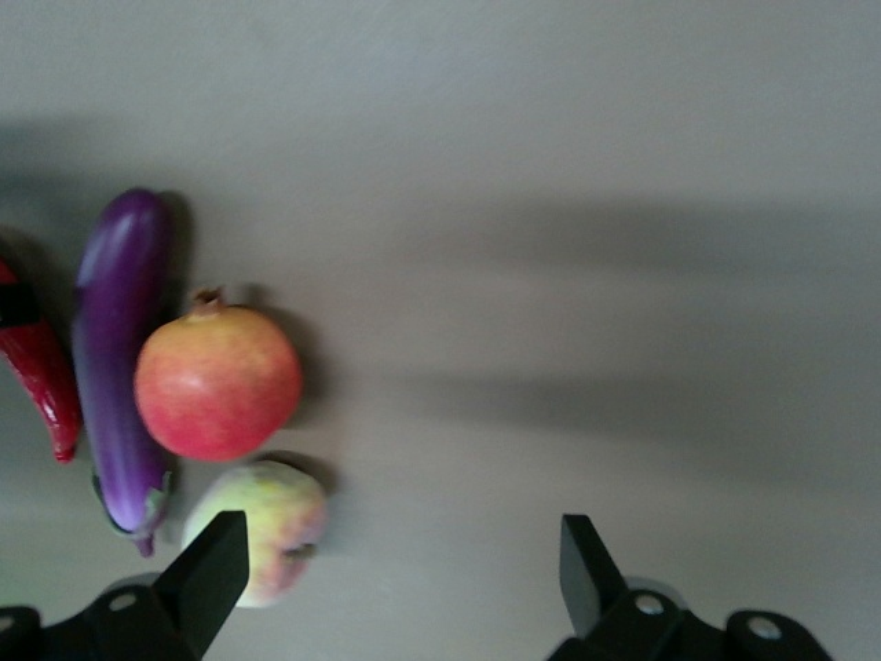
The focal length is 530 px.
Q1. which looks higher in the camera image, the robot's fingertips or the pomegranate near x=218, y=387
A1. The pomegranate near x=218, y=387.

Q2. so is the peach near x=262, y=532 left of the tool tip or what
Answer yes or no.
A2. Yes.

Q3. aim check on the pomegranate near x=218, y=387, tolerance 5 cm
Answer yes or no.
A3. No.

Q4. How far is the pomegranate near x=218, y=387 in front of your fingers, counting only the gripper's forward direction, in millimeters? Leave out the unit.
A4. 80

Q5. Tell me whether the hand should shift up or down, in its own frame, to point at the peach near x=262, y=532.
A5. down

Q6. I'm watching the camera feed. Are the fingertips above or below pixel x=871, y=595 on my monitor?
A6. Above.

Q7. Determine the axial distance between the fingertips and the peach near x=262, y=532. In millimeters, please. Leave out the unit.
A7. 114

